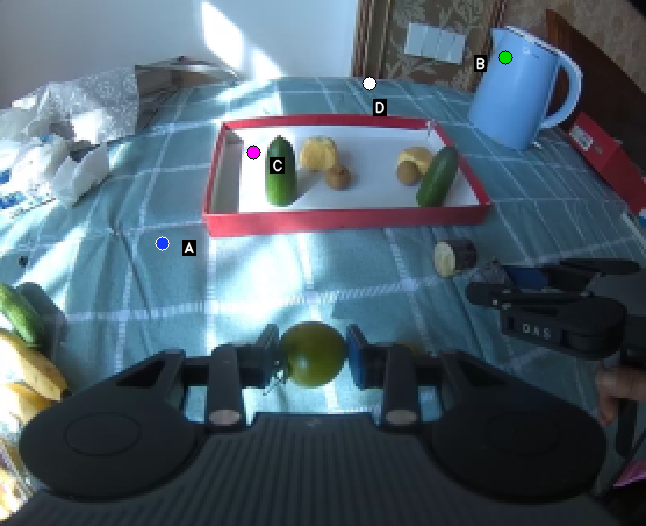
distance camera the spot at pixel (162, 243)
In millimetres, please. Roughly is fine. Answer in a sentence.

The spot at pixel (162, 243) appears at a camera distance of 284 mm.

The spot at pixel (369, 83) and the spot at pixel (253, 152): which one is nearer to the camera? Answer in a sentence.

Of the spot at pixel (369, 83) and the spot at pixel (253, 152), the one in front from the camera's view is the spot at pixel (253, 152).

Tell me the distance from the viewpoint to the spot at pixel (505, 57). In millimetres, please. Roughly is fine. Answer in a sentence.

The depth of the spot at pixel (505, 57) is 367 mm.

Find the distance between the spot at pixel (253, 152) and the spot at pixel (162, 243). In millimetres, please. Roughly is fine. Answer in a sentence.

The estimated distance from the spot at pixel (162, 243) to the spot at pixel (253, 152) is 173 mm.

